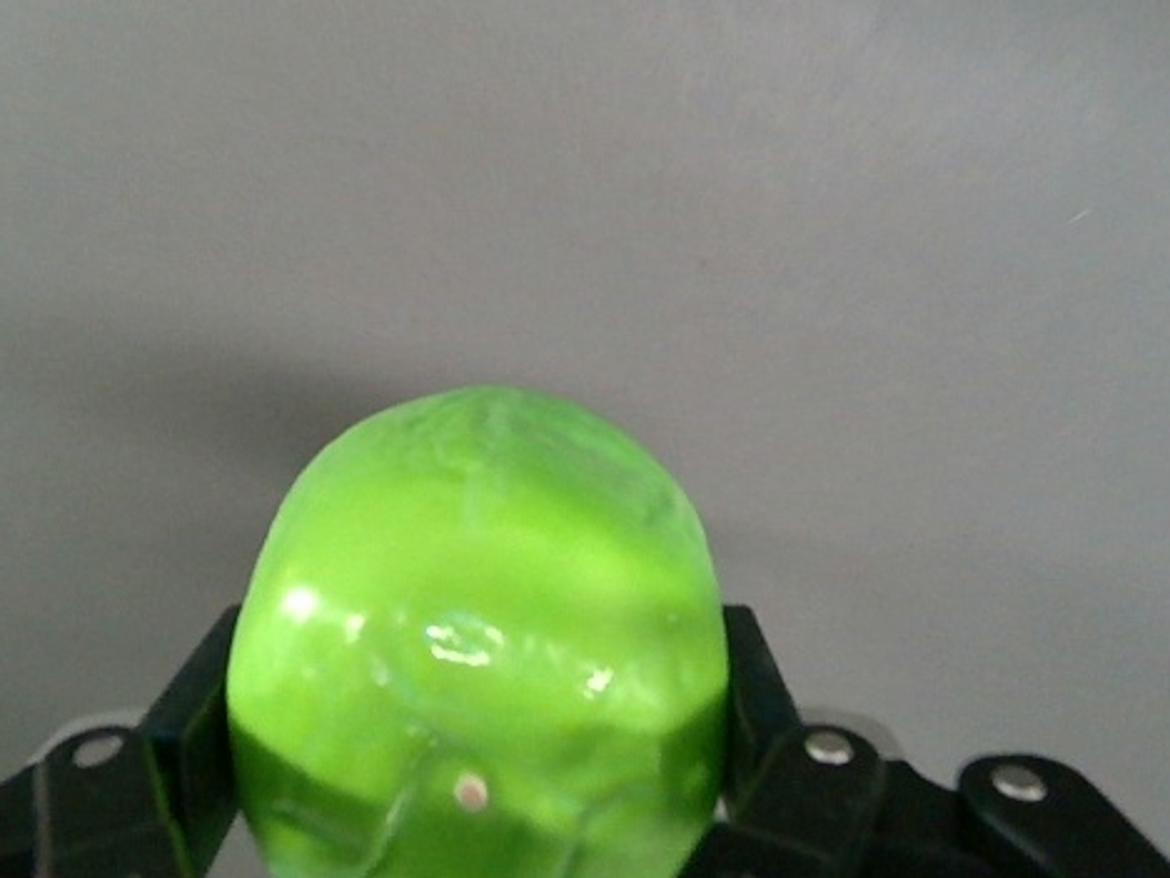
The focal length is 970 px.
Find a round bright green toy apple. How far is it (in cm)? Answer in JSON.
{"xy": [480, 662], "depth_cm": 11.5}
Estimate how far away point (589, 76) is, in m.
0.353
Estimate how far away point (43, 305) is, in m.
0.379
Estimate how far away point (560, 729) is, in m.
0.115
